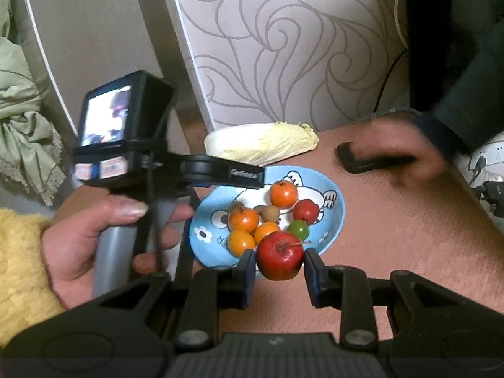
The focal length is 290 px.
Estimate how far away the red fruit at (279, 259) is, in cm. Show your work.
Real size ≈ 2.4 cm
Edges: (279, 231), (279, 280)
Size in the image = 280 − 231 = 49 px
Distance from the camera = focal length × real size ÷ size in the image = 290 × 2.4 ÷ 49 = 14.2 cm
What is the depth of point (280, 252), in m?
0.13
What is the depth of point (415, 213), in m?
0.35
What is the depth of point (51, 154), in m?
0.54
